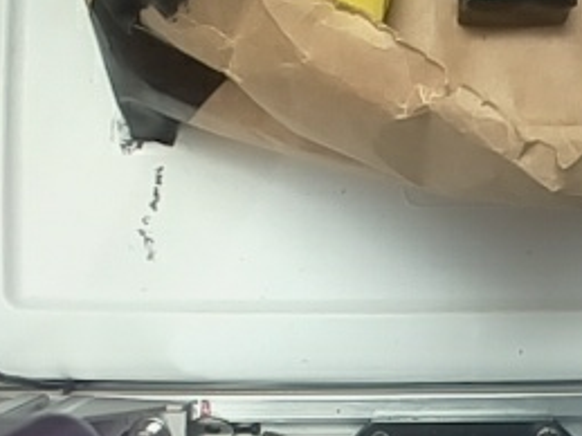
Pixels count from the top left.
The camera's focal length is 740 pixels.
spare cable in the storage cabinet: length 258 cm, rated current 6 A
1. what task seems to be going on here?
Can't tell for sure, but it may be picking or placing items around the crumpled sheet on the white surface.
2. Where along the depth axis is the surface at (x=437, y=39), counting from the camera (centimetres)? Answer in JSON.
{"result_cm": 28.5}
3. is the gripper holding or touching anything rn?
It doesn't appear to be holding or touching anything that can be seen in this view.
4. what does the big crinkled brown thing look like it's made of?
brown paper
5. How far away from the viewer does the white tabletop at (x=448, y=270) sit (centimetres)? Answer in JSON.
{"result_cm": 28.1}
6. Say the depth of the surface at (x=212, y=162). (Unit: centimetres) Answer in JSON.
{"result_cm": 29.5}
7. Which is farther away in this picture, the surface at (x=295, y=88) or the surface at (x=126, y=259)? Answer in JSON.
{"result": "surface at (x=126, y=259)"}
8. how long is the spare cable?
258 cm
